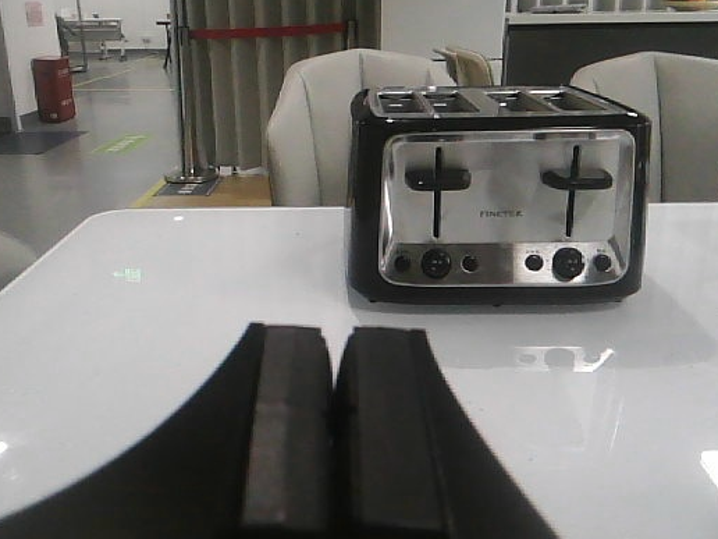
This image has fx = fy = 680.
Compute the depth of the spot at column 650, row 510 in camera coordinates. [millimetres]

approximately 394 mm

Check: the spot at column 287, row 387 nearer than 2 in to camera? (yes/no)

no

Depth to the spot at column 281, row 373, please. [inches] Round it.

approximately 4 in

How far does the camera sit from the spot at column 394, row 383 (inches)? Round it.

approximately 4 in

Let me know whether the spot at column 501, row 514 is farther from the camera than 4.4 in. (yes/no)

no

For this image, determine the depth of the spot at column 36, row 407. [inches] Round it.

approximately 19 in

